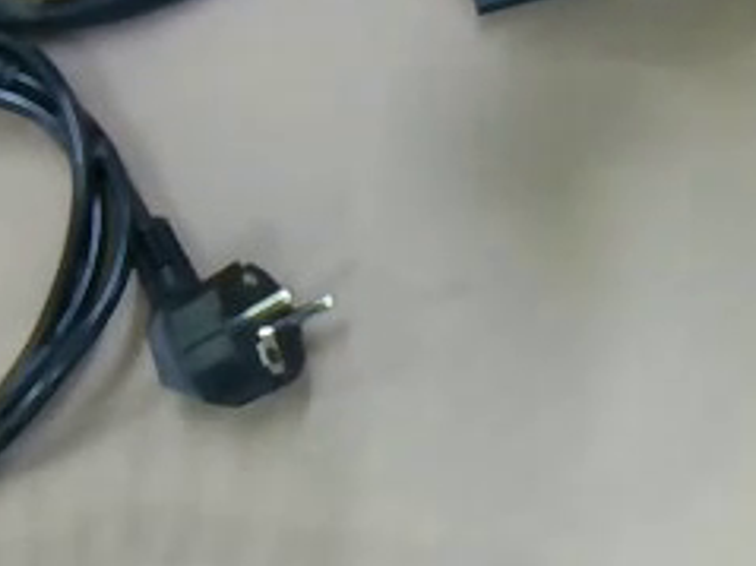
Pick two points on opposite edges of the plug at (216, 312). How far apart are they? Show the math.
Real span ~ 3.8 cm
Opposite edges: (181, 389), (240, 263)
Span in pixels = sqrt((240 - 181)**2 + (389 - 263)**2) = 139 px
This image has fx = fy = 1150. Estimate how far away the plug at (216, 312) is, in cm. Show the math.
Distance from the camera = focal length * real span / span in pixels = 1150 * 3.8 / 139 = 31.4 cm
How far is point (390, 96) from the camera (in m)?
0.33
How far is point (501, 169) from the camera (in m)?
0.33
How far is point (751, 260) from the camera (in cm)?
31.9
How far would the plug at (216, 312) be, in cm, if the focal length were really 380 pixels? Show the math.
Distance from the camera = focal length * real span / span in pixels = 380 * 3.8 / 139 = 10.4 cm
